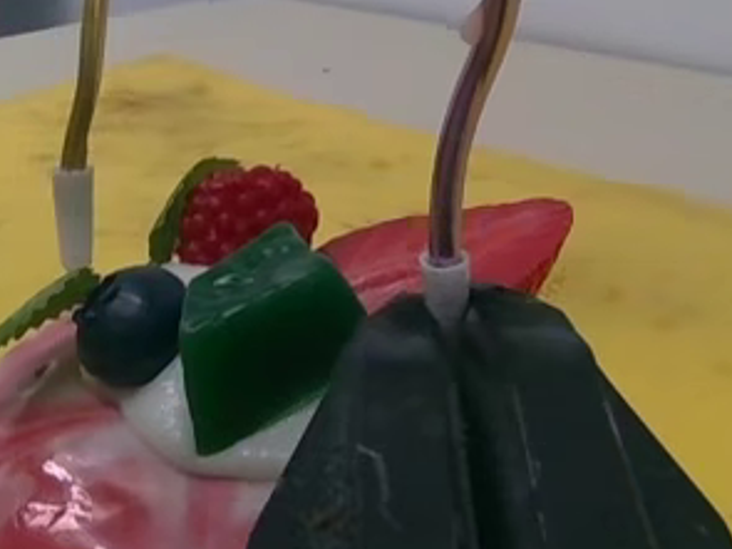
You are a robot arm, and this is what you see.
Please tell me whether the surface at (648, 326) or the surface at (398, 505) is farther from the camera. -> the surface at (648, 326)
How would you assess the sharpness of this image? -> The image is somewhat soft and lacks fine detail.
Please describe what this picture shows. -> The picture shows a glossy pink and white dessert topped with a raspberry, a blueberry, a piece of strawberry, green leaves and a green translucent block, with a dark gripper in the foreground and a yellow surface behind.
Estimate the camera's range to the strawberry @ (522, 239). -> 0.120 m
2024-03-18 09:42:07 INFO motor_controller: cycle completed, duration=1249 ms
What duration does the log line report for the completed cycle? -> The log line reports a duration of 1249 ms.
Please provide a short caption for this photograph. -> Fruit-topped dessert beside a dark gripper
